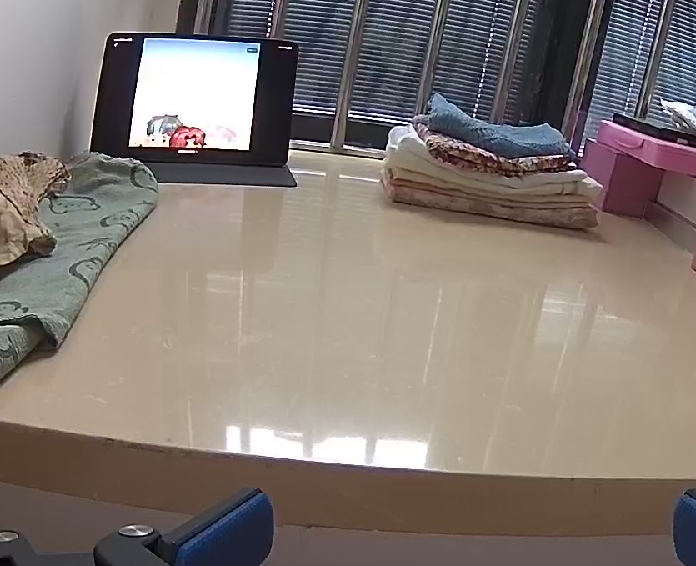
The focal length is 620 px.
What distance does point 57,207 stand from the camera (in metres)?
0.58

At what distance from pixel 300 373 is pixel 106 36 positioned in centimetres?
75.8

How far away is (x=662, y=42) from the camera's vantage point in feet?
3.04

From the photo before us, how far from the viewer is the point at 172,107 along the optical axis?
82.8 centimetres

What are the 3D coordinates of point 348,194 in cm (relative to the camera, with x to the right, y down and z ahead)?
(-0.2, -10.9, 76.6)

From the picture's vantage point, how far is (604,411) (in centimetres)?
34.7

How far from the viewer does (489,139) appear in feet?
2.44

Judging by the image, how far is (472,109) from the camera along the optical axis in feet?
3.34

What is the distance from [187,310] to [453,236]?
1.087ft

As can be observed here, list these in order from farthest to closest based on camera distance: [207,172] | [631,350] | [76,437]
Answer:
[207,172], [631,350], [76,437]

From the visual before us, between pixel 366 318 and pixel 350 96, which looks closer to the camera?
pixel 366 318

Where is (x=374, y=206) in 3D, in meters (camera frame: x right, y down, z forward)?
(0.030, -0.090, 0.727)

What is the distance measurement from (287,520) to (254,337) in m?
0.14

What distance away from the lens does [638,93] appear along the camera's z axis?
986 mm

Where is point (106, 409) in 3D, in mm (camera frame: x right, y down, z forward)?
(-126, 61, 298)

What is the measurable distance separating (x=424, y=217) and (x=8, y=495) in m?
0.54

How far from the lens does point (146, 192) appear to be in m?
0.64

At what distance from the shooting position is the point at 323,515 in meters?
0.28

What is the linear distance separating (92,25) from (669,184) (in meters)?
0.90

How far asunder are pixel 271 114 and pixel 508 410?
2.096 ft

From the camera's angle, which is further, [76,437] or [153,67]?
[153,67]

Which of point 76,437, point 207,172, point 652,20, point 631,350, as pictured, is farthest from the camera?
point 652,20

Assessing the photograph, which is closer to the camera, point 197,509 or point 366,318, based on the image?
point 197,509
